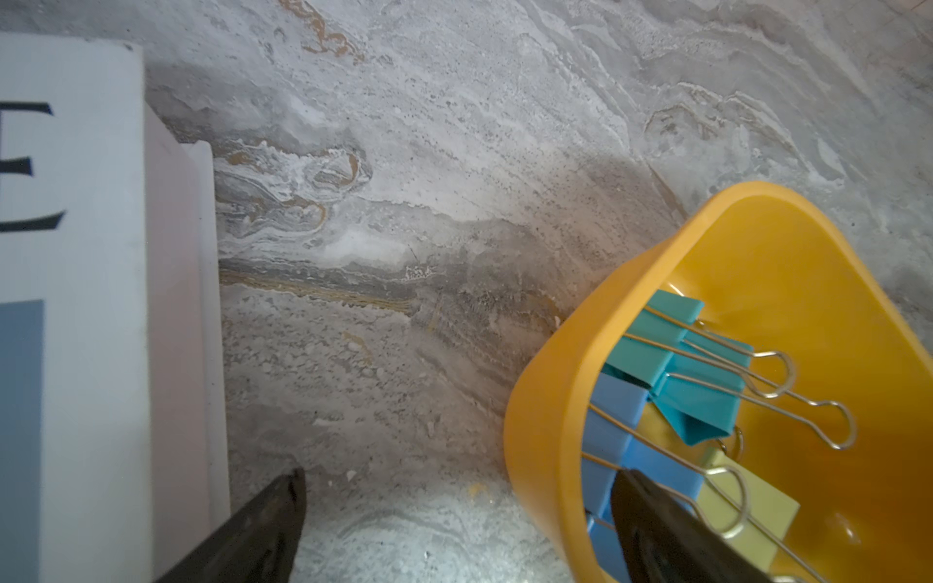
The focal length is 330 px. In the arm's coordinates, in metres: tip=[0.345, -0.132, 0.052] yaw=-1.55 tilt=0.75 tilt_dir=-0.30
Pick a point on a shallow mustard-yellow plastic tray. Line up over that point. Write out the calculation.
Shallow mustard-yellow plastic tray: at (759, 256)
Where the gripper would land: (433, 450)
Error right in the image ~ 0.126 m
Error up in the image ~ 0.072 m
Image right, in the arm's axes = (cos(yaw), sin(yaw)) = (cos(-1.55), sin(-1.55)) = (0.021, -1.000)
Image up, in the arm's axes = (-sin(yaw), cos(yaw)) = (1.000, 0.021)
Move = error right * image right + error up * image up = 0.126 * (0.021, -1.000) + 0.072 * (1.000, 0.021) = (0.075, -0.124) m
Target = tip + move = (0.345, -0.132) + (0.075, -0.124) = (0.420, -0.256) m
Length of the move = sqrt(0.075**2 + (-0.124)**2) = 0.145 m
Lined up before the move (within 0.02 m)? 0.145 >= 0.02, so no
